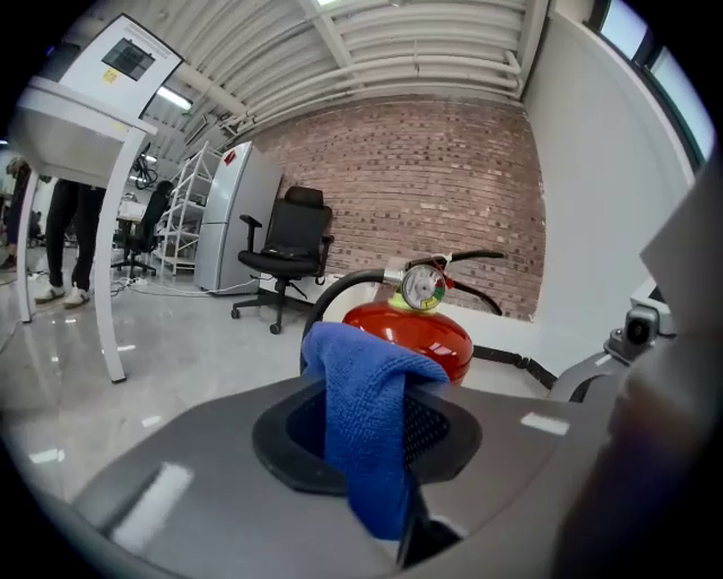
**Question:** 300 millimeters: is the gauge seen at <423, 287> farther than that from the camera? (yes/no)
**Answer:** no

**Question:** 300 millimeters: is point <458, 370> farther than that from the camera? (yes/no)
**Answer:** no

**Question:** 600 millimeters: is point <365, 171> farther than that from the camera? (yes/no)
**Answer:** yes

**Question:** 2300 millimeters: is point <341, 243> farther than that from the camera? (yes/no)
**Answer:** no

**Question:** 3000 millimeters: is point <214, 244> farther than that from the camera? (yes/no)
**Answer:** no

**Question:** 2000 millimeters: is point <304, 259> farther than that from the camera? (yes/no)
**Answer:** no

